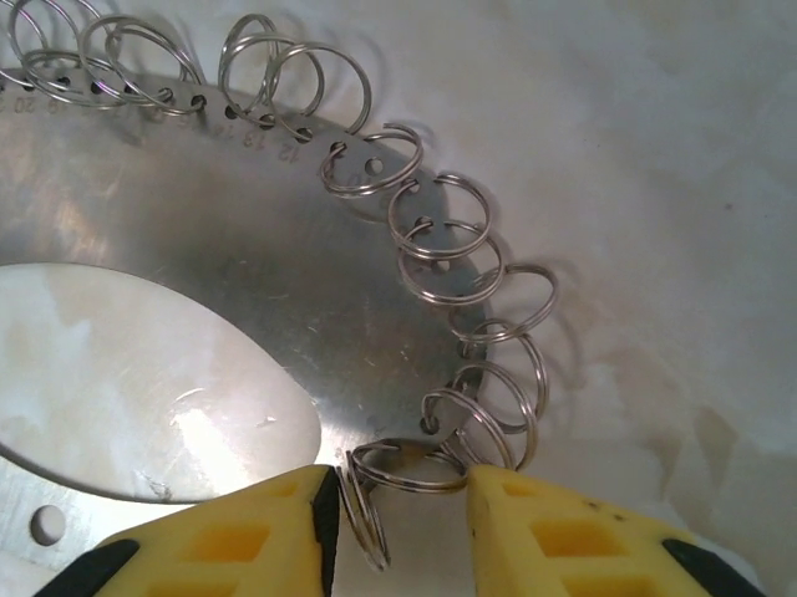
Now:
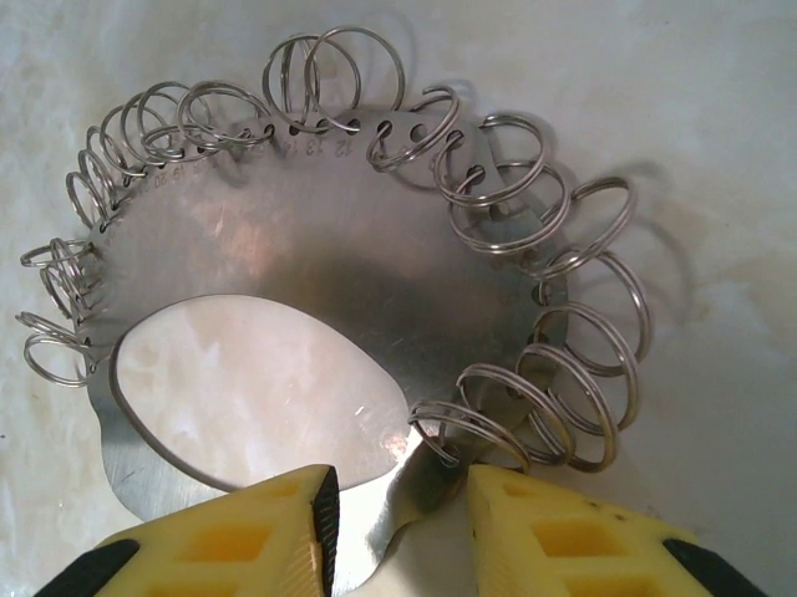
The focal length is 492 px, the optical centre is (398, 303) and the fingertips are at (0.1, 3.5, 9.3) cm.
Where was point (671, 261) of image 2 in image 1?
[567, 340]
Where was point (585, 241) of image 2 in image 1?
[512, 319]
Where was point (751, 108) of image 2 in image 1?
[644, 237]
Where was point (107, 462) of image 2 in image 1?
out of view
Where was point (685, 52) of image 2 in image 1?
[608, 175]
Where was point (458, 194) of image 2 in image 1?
[406, 240]
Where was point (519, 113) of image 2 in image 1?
[473, 181]
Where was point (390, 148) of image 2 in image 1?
[341, 171]
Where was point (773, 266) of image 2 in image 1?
[634, 358]
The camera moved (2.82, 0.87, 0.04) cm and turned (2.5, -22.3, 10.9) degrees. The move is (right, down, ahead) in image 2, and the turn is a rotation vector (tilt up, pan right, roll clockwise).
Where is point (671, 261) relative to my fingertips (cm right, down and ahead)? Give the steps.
Same point in image 1: (567, 340)
Lens distortion: small
Corrected for the turn = (567, 340) rotated by (-2.5, 22.3, -10.9) degrees = (837, 311)
Shift in x = 837 − 671 = 166 px
Pixels from centre = 837 − 398 = 439 px
Depth = (focal length × move right − pixels from centre × move ahead) ÷ shift = (492 × 2.82 − 439 × 0.04) ÷ 166 = (1387.44 − 17.56) ÷ 166 = 1369.88 ÷ 166 = 8.3 cm
Right of the camera = (x − centre x) × depth ÷ focal length = (671 − 398) × 8.3 ÷ 492 = 4.6 cm
Down from the camera = (y − centre y) × depth ÷ focal length = (261 − 303) × 8.3 ÷ 492 = -0.7 cm
From the fingertips = (right, down, depth) − fingertips = (4.6, -0.7, 8.3) − (0.1, 3.5, 9.3) = (4.5, -4.2, -1.0) cm
Between the fingers? no
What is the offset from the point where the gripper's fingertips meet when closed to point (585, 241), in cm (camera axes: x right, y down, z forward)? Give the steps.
Same point in image 1: (512, 319)
Lens distortion: small
Corrected for the turn = (512, 319) rotated by (-2.5, 22.3, -10.9) degrees = (750, 299)
Shift in x = 750 − 585 = 165 px
Pixels from centre = 750 − 398 = 352 px
Depth = (focal length × move right − pixels from centre × move ahead) ÷ shift = (492 × 2.82 − 352 × 0.04) ÷ 165 = (1387.44 − 14.08) ÷ 165 = 1373.36 ÷ 165 = 8.3 cm
Right of the camera = (x − centre x) × depth ÷ focal length = (585 − 398) × 8.3 ÷ 492 = 3.2 cm
Down from the camera = (y − centre y) × depth ÷ focal length = (241 − 303) × 8.3 ÷ 492 = -1.0 cm
From the fingertips = (right, down, depth) − fingertips = (3.2, -1.0, 8.3) − (0.1, 3.5, 9.3) = (3.1, -4.5, -1.0) cm
Between the fingers? no
